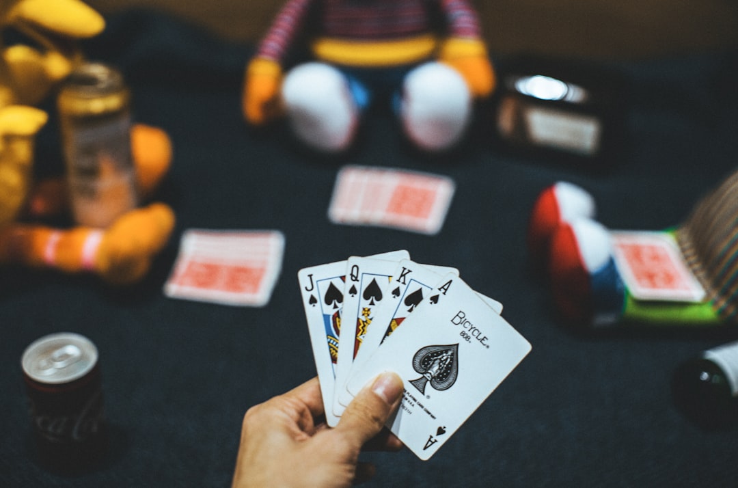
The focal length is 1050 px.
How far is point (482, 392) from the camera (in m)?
0.671
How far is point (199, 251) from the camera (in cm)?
105.7
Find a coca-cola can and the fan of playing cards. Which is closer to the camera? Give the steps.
Coca-cola can: at (65, 402), depth ≈ 76.0 cm
Fan of playing cards: at (408, 341), depth ≈ 66.6 cm
Comparison: 66.6 < 76.0
Answer: fan of playing cards
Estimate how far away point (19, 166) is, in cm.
95.6
